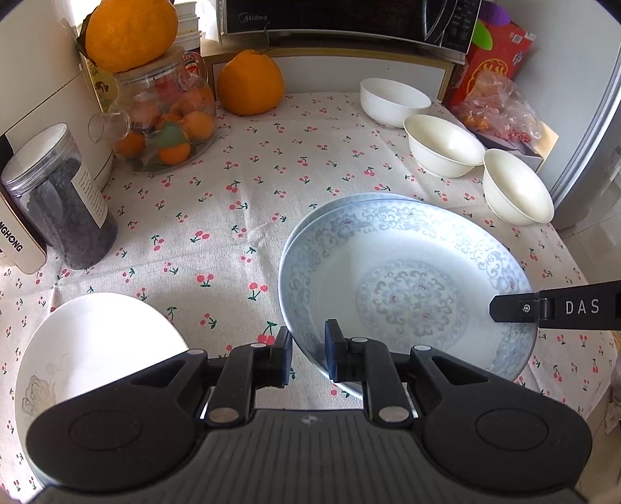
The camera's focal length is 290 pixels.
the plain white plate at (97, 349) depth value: 7 inches
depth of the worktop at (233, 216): 10 inches
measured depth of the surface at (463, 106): 24 inches
